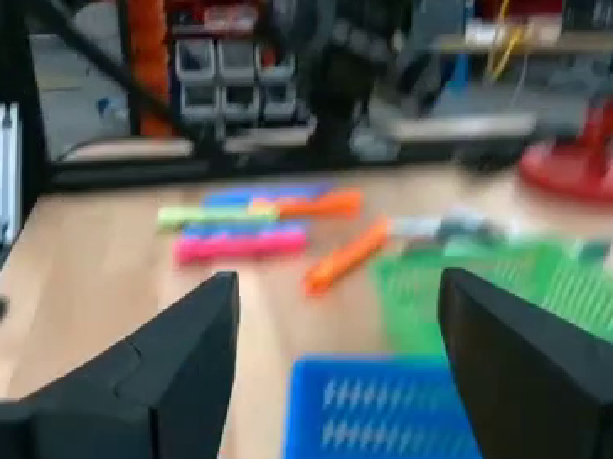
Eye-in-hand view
To aim at the blue basket at (378, 427), where should the TCP go, across and up or down in mm? Use signs: + is left and down. Answer: (-41, 163)
Would the blue basket at (378, 427) remain out ahead of the end effector after it moves 100 millimeters forward? Answer: yep
